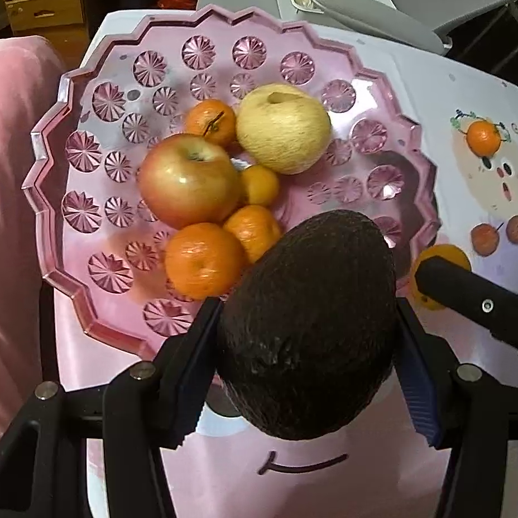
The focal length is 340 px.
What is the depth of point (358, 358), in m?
0.09
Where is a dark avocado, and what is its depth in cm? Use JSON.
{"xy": [309, 326], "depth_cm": 8.4}
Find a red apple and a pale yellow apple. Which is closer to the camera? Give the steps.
Red apple: pixel (188, 181), depth ≈ 19.3 cm
Pale yellow apple: pixel (283, 128), depth ≈ 22.0 cm
Depths: 19.3 < 22.0
Answer: red apple
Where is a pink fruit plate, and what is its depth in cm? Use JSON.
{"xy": [79, 186], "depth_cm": 18.4}
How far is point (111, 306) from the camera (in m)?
0.16
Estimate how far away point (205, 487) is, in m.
0.18
